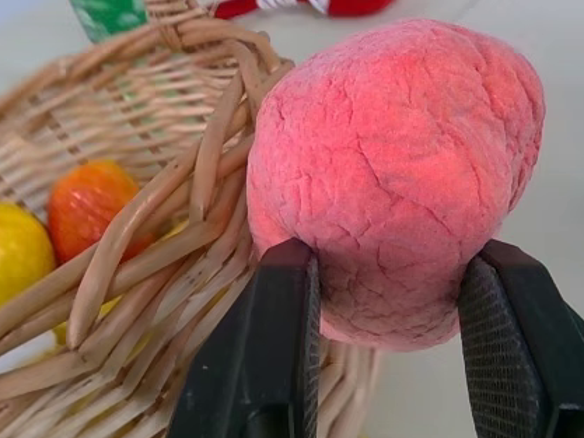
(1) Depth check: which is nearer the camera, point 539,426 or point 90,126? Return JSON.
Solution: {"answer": "point 539,426"}
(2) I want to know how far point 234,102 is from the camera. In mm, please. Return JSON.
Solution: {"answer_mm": 156}
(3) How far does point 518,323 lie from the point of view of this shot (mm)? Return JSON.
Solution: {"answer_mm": 69}
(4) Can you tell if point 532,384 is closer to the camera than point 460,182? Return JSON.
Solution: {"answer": true}
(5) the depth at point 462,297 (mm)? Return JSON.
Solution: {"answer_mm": 93}
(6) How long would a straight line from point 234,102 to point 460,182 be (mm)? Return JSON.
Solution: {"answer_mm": 89}
